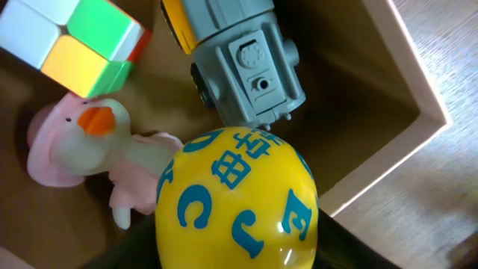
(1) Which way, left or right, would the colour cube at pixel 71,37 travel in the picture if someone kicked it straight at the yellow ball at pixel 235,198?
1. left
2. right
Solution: 2
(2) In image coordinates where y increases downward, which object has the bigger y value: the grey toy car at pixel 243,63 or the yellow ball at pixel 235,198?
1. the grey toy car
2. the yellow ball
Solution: 2
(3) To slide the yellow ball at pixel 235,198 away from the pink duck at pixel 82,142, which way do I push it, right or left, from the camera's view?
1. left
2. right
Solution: 2
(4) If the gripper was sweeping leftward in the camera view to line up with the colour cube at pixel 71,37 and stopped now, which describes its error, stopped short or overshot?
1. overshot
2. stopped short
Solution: 2
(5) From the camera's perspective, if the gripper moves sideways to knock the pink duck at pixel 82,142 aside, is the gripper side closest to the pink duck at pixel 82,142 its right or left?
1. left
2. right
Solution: 1
